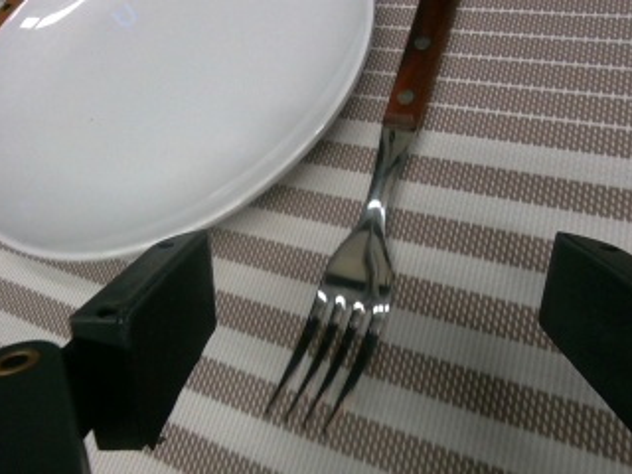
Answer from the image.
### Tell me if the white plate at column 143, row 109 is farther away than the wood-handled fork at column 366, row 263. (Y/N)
Y

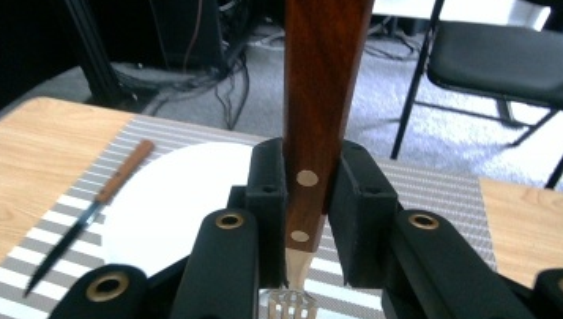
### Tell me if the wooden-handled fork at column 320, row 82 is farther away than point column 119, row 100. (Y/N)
N

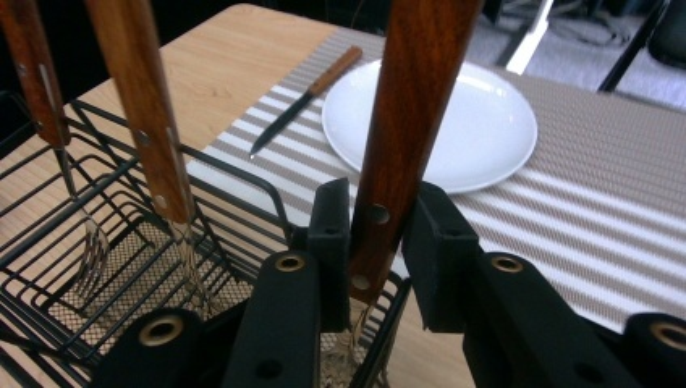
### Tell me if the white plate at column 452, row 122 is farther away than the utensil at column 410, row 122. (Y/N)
Y

